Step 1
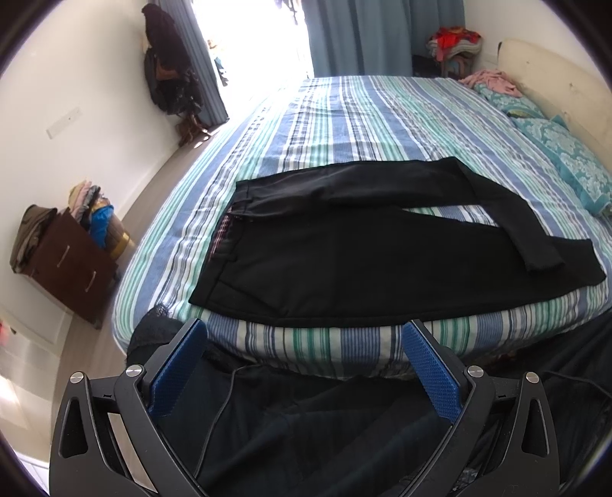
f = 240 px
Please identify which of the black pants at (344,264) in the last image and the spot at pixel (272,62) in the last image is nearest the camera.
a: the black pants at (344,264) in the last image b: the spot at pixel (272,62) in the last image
a

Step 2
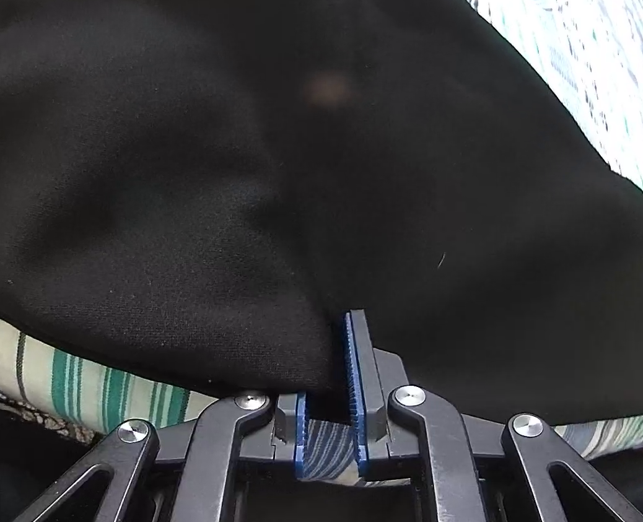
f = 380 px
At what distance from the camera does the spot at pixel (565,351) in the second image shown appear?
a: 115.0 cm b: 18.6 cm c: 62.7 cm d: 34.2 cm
b

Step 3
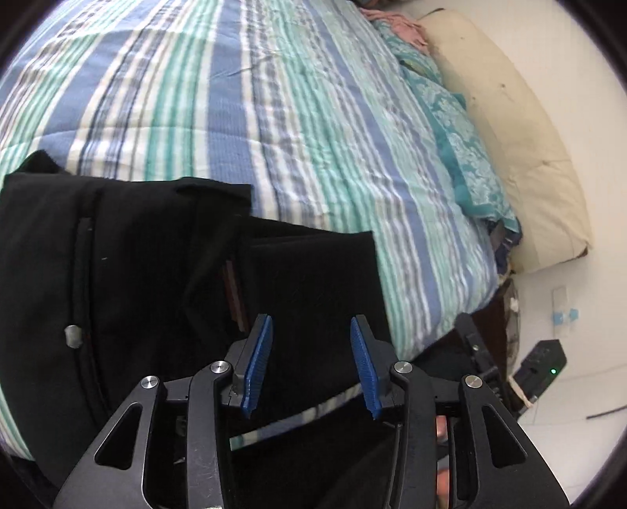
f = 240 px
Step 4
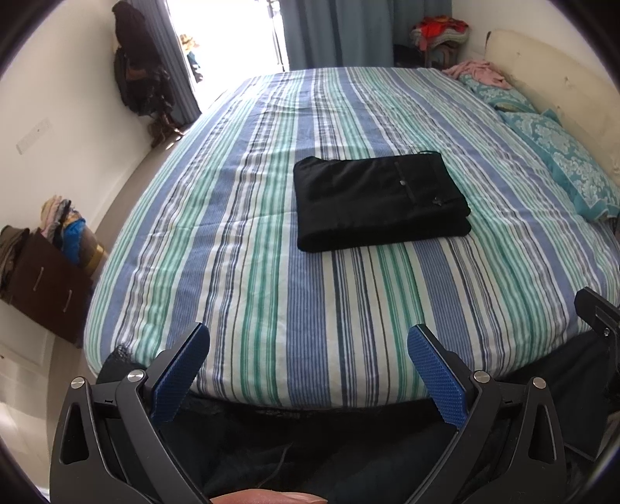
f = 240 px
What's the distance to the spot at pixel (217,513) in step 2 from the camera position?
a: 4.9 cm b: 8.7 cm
a

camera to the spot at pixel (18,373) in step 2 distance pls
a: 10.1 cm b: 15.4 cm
a

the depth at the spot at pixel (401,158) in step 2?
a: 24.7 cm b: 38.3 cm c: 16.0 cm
c

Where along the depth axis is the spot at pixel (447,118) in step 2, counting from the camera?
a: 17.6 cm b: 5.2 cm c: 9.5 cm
a

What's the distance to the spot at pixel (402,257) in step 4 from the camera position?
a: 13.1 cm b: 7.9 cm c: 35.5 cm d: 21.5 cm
c

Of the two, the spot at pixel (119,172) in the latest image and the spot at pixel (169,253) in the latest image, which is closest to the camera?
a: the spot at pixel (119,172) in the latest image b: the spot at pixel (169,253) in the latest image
b

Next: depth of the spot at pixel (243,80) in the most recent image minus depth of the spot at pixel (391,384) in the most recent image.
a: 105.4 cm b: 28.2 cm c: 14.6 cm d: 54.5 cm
a

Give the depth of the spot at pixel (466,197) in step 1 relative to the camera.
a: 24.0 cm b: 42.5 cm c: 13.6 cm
b

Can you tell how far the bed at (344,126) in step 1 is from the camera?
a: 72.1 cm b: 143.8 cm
a

